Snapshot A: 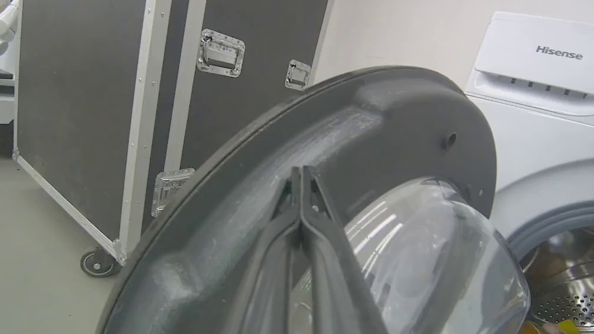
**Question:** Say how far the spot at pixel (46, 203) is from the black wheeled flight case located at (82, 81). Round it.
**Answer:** 75cm

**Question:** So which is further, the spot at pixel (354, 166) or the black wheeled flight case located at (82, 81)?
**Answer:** The black wheeled flight case located at (82, 81)

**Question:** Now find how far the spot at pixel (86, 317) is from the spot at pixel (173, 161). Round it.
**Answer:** 47cm

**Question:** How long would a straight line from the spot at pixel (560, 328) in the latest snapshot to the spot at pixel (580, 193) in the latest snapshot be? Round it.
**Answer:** 43cm

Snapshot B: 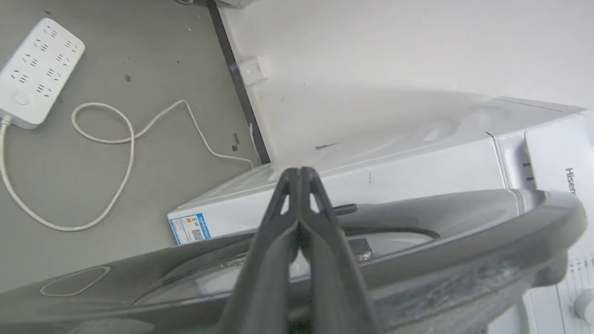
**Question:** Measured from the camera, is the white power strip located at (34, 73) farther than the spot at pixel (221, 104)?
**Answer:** No

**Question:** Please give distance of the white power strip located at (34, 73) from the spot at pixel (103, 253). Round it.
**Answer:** 38cm

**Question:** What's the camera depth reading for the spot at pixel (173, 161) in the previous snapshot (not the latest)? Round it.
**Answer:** 78cm

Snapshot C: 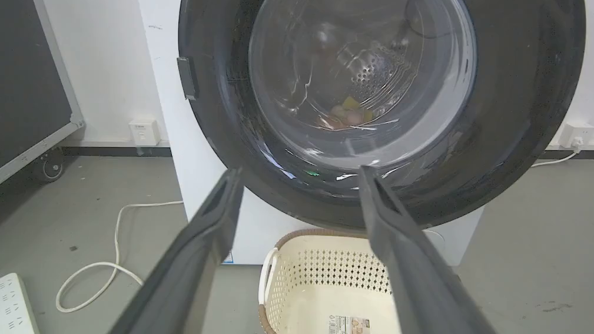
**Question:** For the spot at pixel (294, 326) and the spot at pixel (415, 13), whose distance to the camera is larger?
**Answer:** The spot at pixel (294, 326)

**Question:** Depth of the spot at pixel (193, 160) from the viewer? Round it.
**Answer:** 53cm

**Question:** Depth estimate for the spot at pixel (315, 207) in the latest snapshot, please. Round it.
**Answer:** 51cm

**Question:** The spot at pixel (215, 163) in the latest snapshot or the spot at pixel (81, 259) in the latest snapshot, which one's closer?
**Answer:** The spot at pixel (215, 163) in the latest snapshot

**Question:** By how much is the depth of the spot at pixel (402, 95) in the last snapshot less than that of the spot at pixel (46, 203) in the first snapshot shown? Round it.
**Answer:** 74cm

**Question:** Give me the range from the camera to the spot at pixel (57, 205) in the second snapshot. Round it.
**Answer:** 55cm

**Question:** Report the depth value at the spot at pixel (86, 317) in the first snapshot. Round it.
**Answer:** 76cm

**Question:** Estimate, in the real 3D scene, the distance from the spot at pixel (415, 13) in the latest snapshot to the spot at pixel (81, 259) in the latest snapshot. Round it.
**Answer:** 93cm

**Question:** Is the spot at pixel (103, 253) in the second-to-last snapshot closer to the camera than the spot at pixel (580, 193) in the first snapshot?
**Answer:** No

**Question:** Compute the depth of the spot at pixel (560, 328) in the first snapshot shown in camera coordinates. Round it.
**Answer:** 60cm

